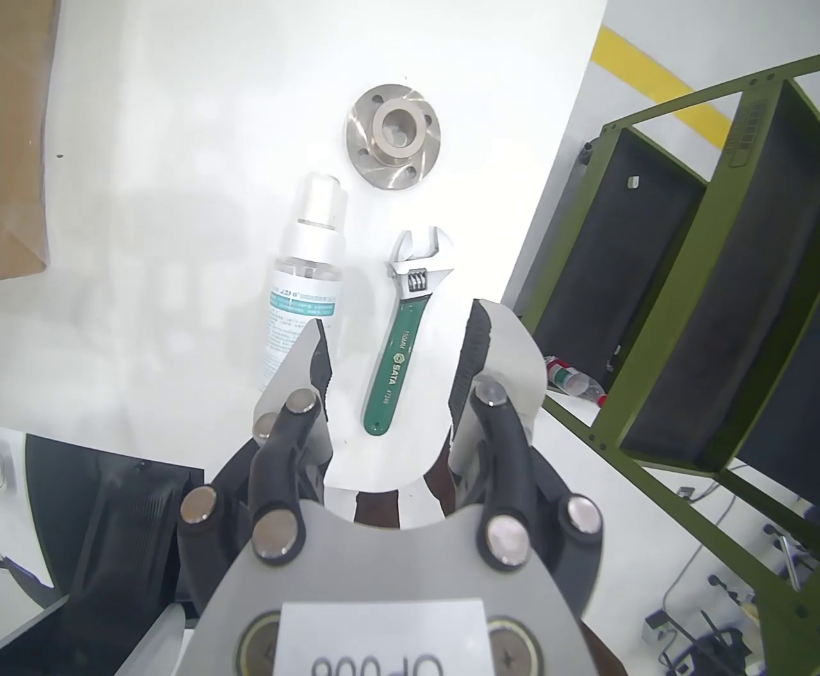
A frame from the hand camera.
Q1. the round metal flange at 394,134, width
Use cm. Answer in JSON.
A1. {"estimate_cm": 5.7}

